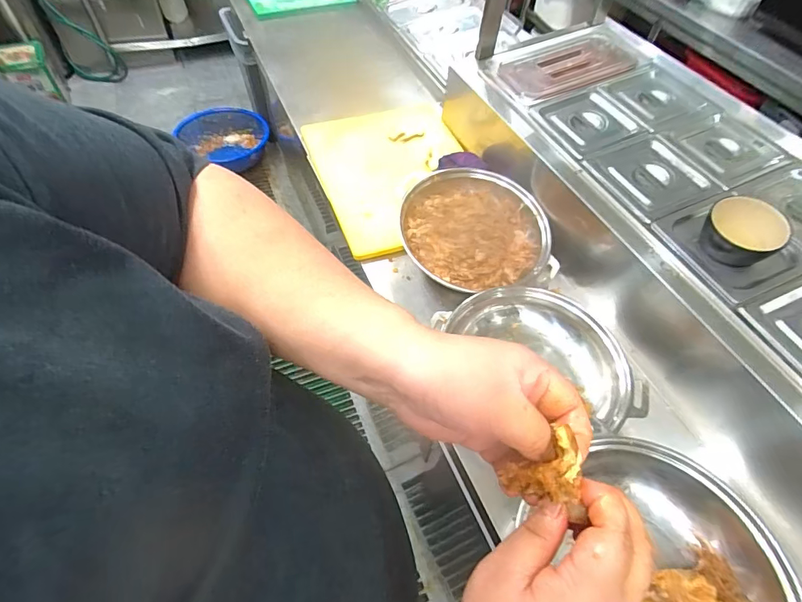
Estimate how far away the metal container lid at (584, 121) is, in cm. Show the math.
Opposite edges: (536, 113), (645, 131)
Physical span ~ 21.7 cm
Span in the image = sqrt((645 - 536)**2 + (131 - 113)**2) = 110 px
Focal length ~ 430 px
Distance = focal length * physical span / span in the image = 430 * 21.7 / 110 = 84.8 cm
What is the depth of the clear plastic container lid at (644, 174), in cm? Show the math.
Opposite edges: (583, 162), (722, 191)
Physical span ~ 25.3 cm
Span in the image = sqrt((722 - 583)**2 + (191 - 162)**2) = 142 px
Distance = focal length * physical span / span in the image = 430 * 25.3 / 142 = 76.6 cm
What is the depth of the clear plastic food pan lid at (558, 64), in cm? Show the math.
Opposite edges: (506, 88), (627, 47)
Physical span ~ 29.1 cm
Span in the image = sqrt((627 - 506)**2 + (88 - 47)**2) = 128 px
Distance = focal length * physical span / span in the image = 430 * 29.1 / 128 = 97.8 cm
